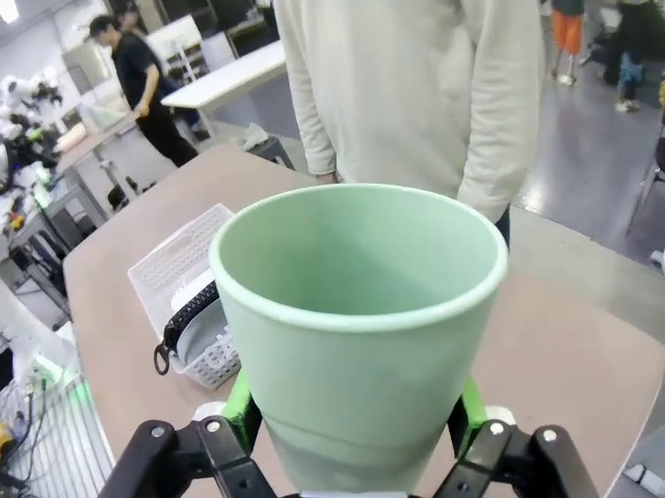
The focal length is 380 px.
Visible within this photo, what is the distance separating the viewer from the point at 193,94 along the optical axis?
1.749 m

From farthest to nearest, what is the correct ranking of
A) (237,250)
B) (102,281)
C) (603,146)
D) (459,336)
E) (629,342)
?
1. (603,146)
2. (102,281)
3. (629,342)
4. (237,250)
5. (459,336)

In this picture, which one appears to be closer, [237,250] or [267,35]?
[237,250]

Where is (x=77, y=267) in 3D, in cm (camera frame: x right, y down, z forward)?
(-67.0, 2.3, 82.2)

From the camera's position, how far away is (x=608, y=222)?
5.087 feet

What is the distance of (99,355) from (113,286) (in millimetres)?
182

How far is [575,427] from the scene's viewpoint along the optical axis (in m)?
0.311

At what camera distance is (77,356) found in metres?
0.777

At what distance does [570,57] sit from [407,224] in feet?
11.833

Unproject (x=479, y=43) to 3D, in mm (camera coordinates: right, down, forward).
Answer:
(184, -271, 391)

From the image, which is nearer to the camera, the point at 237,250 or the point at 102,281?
the point at 237,250

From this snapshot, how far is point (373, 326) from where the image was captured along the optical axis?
0.066m

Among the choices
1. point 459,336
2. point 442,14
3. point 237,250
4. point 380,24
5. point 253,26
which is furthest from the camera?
point 253,26

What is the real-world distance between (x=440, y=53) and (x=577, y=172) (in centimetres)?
195.9

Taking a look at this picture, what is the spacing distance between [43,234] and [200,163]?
1.669 m

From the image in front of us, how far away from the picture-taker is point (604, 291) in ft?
4.301

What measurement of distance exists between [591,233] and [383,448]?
192.7 centimetres

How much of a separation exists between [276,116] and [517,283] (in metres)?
3.395

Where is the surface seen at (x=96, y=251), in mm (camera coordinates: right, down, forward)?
(-623, -18, 847)

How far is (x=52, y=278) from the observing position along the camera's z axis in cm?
203.4

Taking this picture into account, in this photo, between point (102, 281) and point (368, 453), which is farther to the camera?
point (102, 281)

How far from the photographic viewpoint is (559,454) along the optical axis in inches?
3.06

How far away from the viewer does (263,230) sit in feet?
0.386
